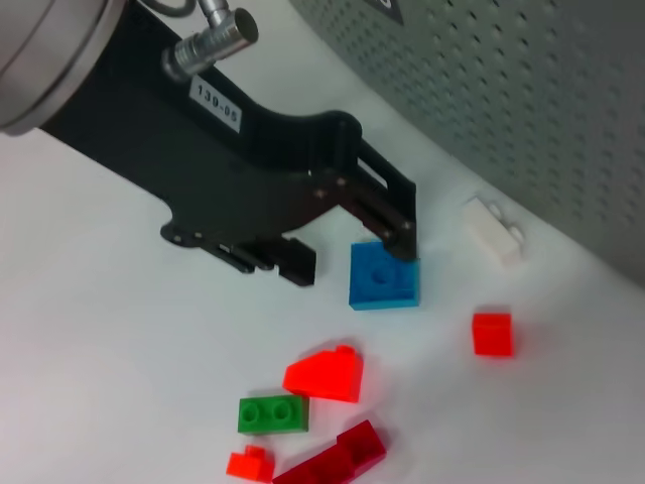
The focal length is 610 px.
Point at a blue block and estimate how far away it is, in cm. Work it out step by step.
Position in the image: (383, 275)
Opposite edges: (350, 275), (418, 275)
Size in the image = 418 − 350 = 68 px
Actual size ≈ 3.3 cm
Depth = focal length × actual size ÷ size in the image = 610 × 3.3 ÷ 68 = 29.6 cm
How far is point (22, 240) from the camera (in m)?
0.40
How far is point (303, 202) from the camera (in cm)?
22.5
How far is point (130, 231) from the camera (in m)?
0.37
